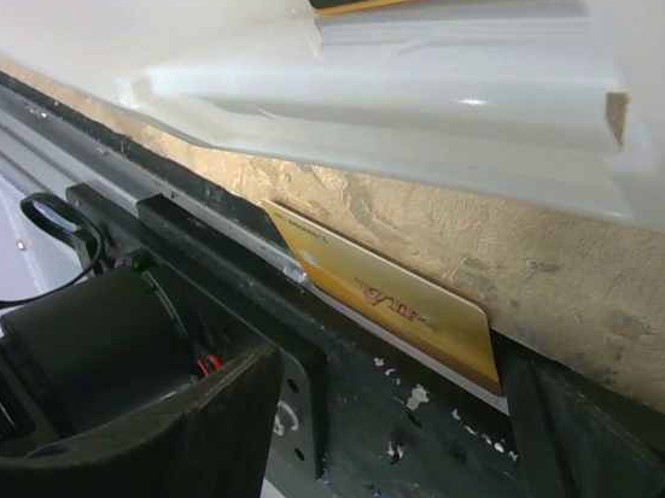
The camera sees the spot at (169, 188) at a depth of 25.9 centimetres.
Measured from the camera, the spot at (456, 322) is 13.7 centimetres away.
The spot at (285, 205) appears at a camera distance of 17.7 centimetres.
The spot at (143, 126) lies at roughly 23.4 centimetres from the camera.
The spot at (617, 370) appears at a camera distance of 10.6 centimetres.
